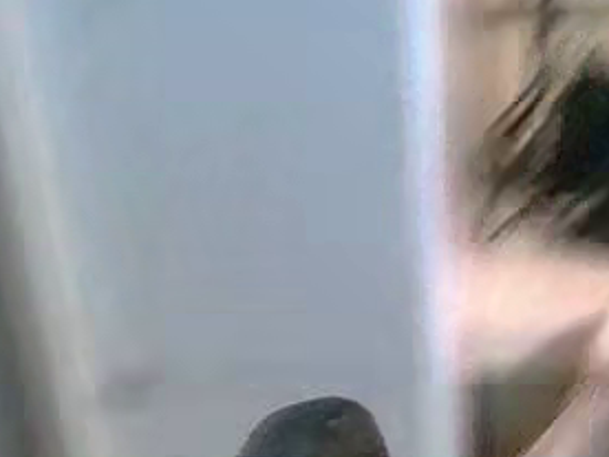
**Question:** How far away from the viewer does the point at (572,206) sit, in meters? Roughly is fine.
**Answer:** 0.74 m.

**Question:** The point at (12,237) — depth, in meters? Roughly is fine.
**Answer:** 0.32 m.

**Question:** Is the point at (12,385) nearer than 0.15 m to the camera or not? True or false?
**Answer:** False.

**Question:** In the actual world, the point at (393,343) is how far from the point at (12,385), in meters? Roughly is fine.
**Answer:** 0.14 m.

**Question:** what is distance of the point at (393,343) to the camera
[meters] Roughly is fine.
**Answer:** 0.32 m.

